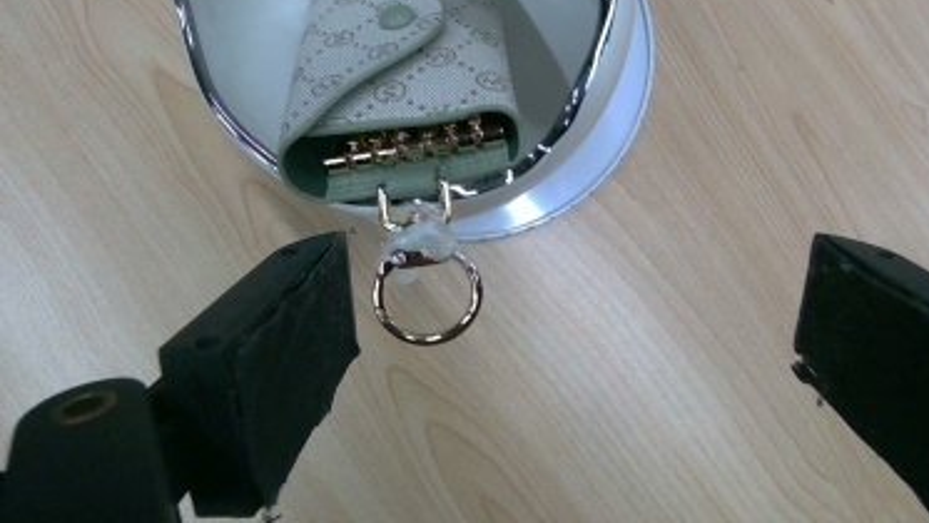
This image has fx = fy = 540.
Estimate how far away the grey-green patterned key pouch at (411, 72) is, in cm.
14.6
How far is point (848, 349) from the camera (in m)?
0.083
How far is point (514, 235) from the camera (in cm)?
23.6
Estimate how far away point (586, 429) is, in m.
0.236
